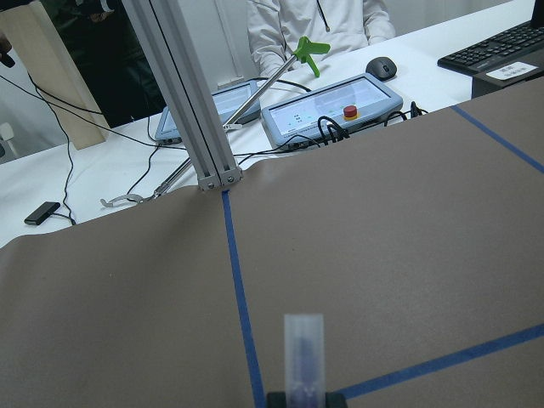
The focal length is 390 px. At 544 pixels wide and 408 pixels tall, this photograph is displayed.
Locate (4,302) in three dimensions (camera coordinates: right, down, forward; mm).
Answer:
(-370, 138, 539)

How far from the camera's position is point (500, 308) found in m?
0.357

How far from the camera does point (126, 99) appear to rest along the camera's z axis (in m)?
1.457

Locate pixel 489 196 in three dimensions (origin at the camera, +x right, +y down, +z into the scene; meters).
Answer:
(0.259, -0.007, 0.468)

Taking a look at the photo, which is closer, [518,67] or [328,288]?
[328,288]

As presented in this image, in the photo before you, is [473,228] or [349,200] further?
[349,200]

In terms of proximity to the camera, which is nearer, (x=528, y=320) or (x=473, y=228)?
(x=528, y=320)

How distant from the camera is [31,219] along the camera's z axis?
905 millimetres

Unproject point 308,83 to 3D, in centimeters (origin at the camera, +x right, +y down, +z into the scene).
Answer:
(10.8, -35.0, 115.4)

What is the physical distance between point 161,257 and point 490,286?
0.391 m

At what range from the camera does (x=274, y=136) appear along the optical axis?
0.886 meters

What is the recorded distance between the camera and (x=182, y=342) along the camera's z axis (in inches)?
16.25

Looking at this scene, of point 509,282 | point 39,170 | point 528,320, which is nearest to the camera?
point 528,320

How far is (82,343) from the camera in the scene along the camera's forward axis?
44.6cm

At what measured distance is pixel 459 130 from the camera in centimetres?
59.1

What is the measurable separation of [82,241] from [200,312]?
278 mm

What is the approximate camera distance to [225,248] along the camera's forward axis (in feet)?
1.681

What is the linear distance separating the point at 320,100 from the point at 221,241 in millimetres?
572

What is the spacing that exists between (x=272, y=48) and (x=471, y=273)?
1.399 meters

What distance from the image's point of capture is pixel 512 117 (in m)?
0.583

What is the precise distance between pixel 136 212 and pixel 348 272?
1.211 ft

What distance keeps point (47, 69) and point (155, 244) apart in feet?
2.603

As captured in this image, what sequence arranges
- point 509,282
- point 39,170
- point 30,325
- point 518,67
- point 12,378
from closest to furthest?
point 509,282 → point 12,378 → point 30,325 → point 518,67 → point 39,170
